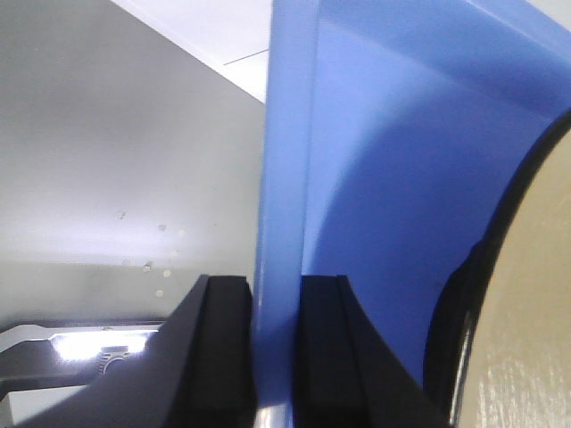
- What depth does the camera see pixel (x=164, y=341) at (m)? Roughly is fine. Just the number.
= 0.08
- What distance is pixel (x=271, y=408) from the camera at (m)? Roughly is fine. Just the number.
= 0.10
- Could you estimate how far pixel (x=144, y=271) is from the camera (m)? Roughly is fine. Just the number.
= 1.11
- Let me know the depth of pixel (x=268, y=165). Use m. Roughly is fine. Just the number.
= 0.11
